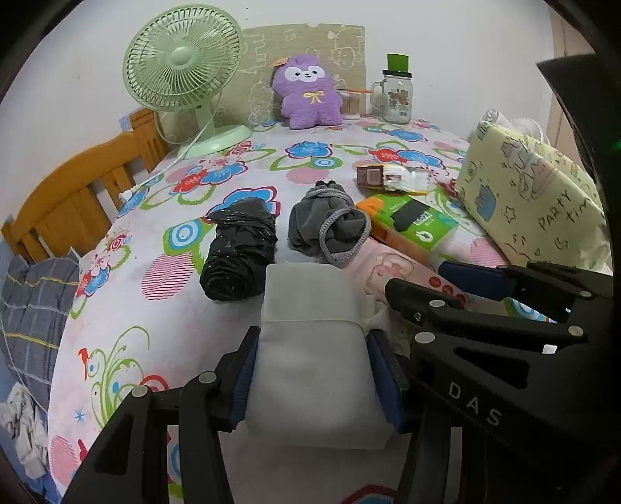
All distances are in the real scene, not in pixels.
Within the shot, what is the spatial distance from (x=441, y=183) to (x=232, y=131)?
0.41 m

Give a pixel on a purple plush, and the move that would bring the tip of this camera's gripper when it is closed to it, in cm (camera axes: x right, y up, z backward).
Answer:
[307,93], offset (-1.2, 40.7, -26.9)

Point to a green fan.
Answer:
(183, 74)

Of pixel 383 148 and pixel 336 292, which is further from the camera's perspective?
pixel 383 148

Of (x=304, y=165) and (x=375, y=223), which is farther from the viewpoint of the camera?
(x=304, y=165)

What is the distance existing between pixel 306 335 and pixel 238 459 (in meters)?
0.08

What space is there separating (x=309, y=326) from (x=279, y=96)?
0.54 metres

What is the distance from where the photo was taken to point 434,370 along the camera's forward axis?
62mm

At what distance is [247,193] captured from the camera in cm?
25.7

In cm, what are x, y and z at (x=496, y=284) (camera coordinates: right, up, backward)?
(10.5, -0.8, -10.8)

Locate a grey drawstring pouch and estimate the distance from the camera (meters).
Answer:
[326,225], 0.152 meters

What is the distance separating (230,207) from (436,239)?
0.498 ft

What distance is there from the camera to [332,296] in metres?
0.11

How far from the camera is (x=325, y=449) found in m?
0.09

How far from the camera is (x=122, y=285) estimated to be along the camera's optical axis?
0.565ft

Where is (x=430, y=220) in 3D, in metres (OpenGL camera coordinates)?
(0.089, 0.039, -0.163)

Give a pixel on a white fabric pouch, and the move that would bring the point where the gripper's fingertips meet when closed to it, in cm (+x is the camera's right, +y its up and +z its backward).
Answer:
(311, 380), offset (-0.1, -0.9, 4.2)

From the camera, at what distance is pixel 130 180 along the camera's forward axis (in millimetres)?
496

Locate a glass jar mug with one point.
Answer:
[396, 97]

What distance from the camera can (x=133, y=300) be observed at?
161mm

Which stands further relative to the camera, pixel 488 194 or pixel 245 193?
pixel 245 193

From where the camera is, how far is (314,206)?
0.17m
